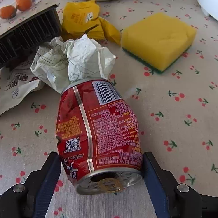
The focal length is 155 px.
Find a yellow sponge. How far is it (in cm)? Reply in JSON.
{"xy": [159, 39], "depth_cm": 14.7}
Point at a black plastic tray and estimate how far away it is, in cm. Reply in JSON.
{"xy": [19, 37], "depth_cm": 12.7}
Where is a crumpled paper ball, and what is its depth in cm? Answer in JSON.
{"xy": [76, 59], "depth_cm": 11.6}
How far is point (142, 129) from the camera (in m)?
0.132
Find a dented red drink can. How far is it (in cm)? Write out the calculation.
Pixel: (98, 120)
Edges: (58, 142), (139, 131)
Size in pixels = sqrt((139 - 58)^2 + (142 - 131)^2) = 82 px
Real size: about 5.4 cm
Depth = focal length * real size / size in pixels = 155 * 5.4 / 82 = 10.2 cm
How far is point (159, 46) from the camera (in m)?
0.142
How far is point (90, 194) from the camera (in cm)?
10.3
